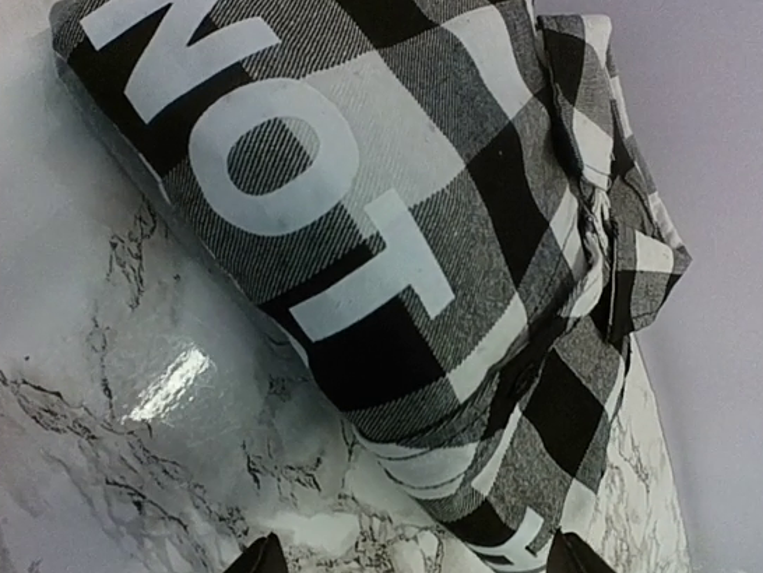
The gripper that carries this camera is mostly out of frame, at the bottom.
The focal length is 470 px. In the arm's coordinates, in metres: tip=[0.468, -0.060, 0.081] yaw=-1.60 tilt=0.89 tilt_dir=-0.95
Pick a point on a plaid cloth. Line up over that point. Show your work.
Plaid cloth: at (398, 154)
Where the gripper would land: (261, 486)
Gap right in the image ≈ 0.001 m
Gap up in the image ≈ 0.091 m
Image right, in the arm's axes = (cos(yaw), sin(yaw)) = (cos(-1.60), sin(-1.60)) = (-0.029, -1.000)
Image up, in the arm's axes = (-sin(yaw), cos(yaw)) = (1.000, -0.029)
Move = gap right · image right + gap up · image up = 0.001 · (-0.029, -1.000) + 0.091 · (1.000, -0.029) = (0.091, -0.004) m
Goal = tip + move = (0.468, -0.060) + (0.091, -0.004) = (0.559, -0.064) m
Length of the move = √(0.091² + (-0.004)²) = 0.091 m
Lined up to begin with (within 0.02 m)? 0.091 ≥ 0.02, so no
